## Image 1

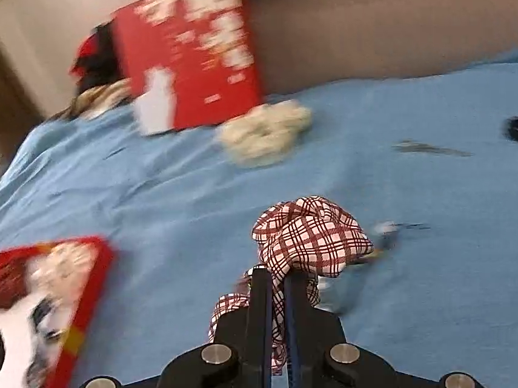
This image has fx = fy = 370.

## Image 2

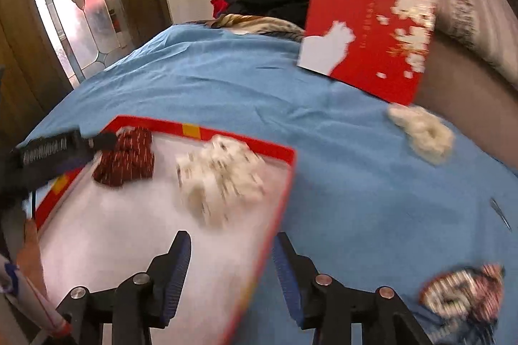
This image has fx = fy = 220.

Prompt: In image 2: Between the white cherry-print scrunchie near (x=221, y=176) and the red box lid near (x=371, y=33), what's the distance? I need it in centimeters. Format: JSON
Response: {"result_cm": 36.4}

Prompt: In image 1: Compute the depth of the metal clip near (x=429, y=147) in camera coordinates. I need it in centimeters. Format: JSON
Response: {"result_cm": 38.8}

